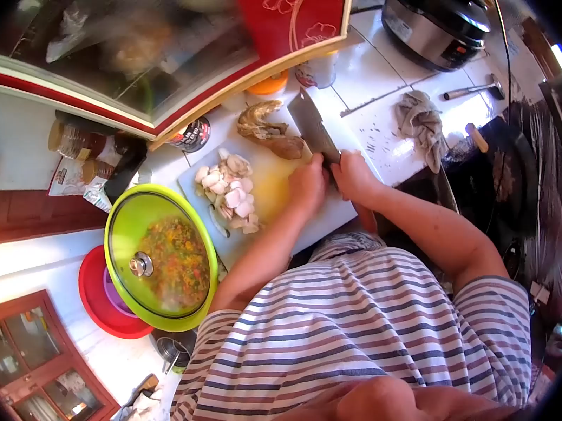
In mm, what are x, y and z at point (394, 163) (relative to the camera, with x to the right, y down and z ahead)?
(270, -110, 452)

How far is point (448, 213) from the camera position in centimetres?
24.0

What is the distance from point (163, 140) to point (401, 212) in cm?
44.3

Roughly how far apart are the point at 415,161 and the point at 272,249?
0.40m

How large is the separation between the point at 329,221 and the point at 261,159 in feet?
0.68

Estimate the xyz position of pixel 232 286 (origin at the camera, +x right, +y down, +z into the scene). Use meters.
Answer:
(-0.075, 0.120, 0.321)

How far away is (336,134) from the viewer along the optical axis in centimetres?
45.8

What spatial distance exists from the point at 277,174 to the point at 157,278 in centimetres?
41.6

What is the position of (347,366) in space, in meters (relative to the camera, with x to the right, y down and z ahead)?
(0.055, 0.124, 0.134)

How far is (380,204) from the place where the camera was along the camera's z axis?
31.7cm

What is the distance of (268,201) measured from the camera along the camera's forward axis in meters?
0.47

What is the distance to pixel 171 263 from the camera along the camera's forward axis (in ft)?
1.54

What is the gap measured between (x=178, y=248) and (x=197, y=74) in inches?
15.15

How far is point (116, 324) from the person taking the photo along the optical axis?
111.9 centimetres

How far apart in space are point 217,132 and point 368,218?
0.39 m

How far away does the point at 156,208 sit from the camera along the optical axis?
527 mm

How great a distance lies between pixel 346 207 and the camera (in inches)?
18.66

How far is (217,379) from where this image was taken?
0.519 feet
